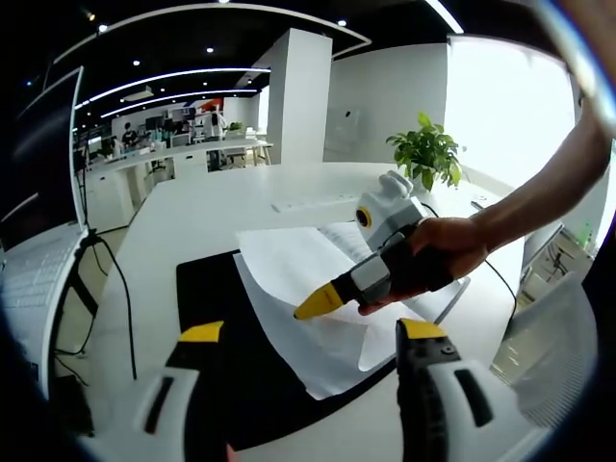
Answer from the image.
Operator: Taking 100 cm as the threshold, is the point at column 174, row 168 beyond it from the camera? Yes or no?
Robot: yes
Operator: The point at column 174, row 168 from the point at column 360, row 218, distance, in centimeters? Roughly is fine.
Robot: 232 cm
Operator: Check whether the distance from the camera to the point at column 355, row 401 is below 30 cm. Yes or no?
Robot: yes
Operator: By how much does the camera's distance to the point at column 169, row 84 exceed its distance to the point at column 360, row 218, in centimeters? Roughly is fine.
Robot: 351 cm
Operator: Taking 47 cm as the threshold, is the point at column 324, row 188 beyond it from the camera? Yes or no?
Robot: yes
Operator: Say whether the point at column 257, row 202 is located less than 50 cm from the camera that shot this. Yes or no?
Robot: no
